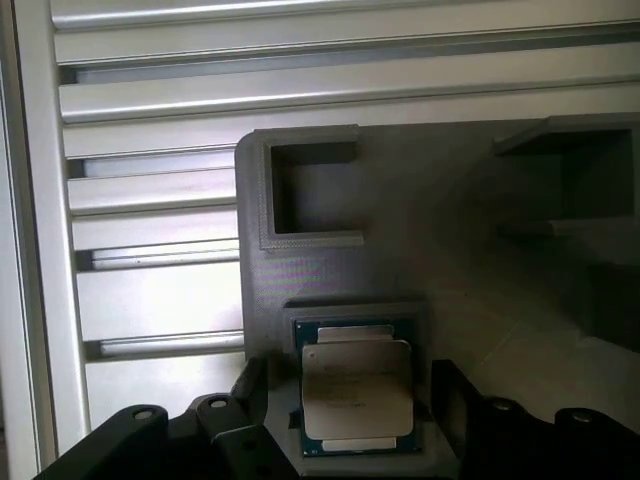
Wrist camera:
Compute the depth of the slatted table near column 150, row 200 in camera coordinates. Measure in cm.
16.6 cm
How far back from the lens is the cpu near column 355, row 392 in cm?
14.6 cm
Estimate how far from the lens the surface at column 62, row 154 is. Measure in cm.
16.6 cm
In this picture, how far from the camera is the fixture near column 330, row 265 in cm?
16.0 cm
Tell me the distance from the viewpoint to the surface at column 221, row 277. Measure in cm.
16.6 cm
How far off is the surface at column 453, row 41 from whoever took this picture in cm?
16.4 cm
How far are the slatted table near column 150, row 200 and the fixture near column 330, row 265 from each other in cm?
8.1 cm
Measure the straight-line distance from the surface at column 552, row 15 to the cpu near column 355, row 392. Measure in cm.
17.3 cm
